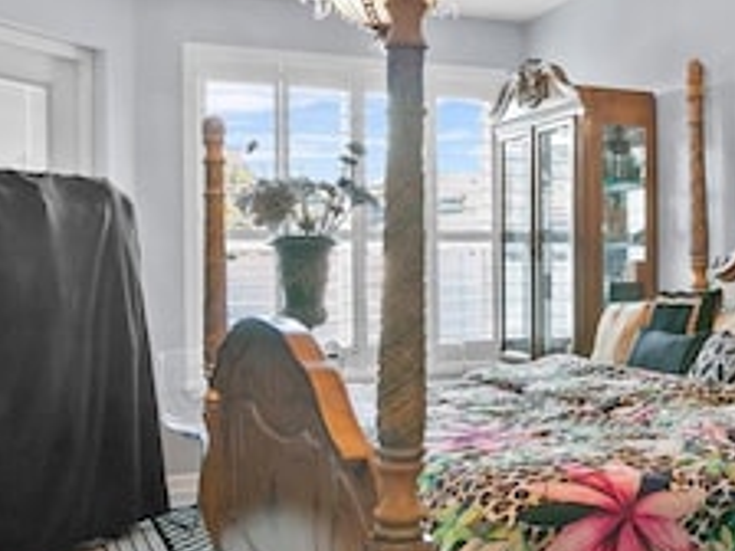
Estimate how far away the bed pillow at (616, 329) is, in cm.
409.4
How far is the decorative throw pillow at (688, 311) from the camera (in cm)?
397.8
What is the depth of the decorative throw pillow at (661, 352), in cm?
367.4
